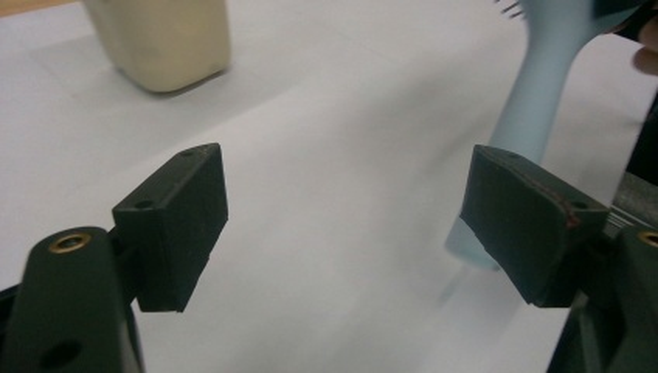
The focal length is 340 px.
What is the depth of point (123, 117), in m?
0.245
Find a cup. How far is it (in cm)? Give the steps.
Pixel: (163, 39)
Opposite edges: (103, 46), (230, 46)
Span in the image = 230 - 103 = 127 px
Physical span: about 9.3 cm
Distance = focal length * physical span / span in the image = 340 * 9.3 / 127 = 24.9 cm
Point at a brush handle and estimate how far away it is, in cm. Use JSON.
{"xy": [536, 94], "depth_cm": 14.6}
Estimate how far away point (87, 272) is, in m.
0.062
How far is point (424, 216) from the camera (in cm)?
21.6
